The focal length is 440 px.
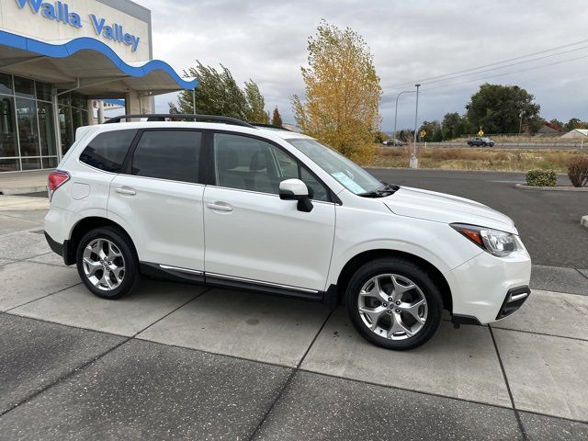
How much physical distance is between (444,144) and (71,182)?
75.2m

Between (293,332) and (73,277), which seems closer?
(293,332)

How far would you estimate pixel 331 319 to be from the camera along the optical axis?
165 inches

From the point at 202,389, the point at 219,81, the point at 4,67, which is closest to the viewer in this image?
the point at 202,389

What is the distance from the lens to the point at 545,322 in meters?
4.23

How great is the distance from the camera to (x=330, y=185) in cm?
364

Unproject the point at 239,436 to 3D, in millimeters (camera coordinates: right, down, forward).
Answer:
(-312, 1237, 2525)

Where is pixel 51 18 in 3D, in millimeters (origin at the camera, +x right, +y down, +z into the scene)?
(-9383, -7816, 17125)

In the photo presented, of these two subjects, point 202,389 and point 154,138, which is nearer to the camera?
point 202,389

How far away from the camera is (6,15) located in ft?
50.0

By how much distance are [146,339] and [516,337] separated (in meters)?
3.21

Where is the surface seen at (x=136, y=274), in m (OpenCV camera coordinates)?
(-1.55, 0.53, 4.36)

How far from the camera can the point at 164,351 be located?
11.5 feet

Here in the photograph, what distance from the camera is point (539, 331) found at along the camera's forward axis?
13.3 feet

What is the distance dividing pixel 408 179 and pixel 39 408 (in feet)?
70.3

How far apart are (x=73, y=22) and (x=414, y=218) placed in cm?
1949

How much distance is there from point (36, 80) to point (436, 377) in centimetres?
2058

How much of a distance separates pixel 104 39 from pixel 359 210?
2052cm

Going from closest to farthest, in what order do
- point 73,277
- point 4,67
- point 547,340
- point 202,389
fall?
point 202,389
point 547,340
point 73,277
point 4,67

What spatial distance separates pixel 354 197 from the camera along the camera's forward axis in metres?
3.58

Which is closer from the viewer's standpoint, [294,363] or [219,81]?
[294,363]

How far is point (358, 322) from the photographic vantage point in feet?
11.8

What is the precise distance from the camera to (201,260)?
4.02 m
